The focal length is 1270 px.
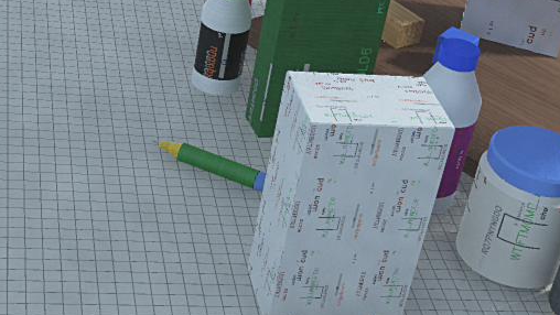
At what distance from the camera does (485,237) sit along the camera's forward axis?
36.04 inches

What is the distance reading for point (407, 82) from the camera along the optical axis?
827 millimetres

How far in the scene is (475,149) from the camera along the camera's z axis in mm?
1063

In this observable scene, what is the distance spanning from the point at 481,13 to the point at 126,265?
0.519m

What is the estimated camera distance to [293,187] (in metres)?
0.791

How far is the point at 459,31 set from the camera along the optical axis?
118.5 cm

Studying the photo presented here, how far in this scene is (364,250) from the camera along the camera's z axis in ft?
2.709

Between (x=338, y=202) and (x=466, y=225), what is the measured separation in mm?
171

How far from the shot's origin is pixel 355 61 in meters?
1.040

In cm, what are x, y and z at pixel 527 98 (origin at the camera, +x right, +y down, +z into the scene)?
(22.8, -5.4, 115.9)

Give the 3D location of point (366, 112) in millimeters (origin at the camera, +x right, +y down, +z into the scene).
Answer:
(54, -28, 782)

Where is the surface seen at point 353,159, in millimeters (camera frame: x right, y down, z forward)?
(45, 1, 782)

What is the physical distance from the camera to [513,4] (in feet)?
4.024

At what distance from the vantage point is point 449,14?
4.222 feet
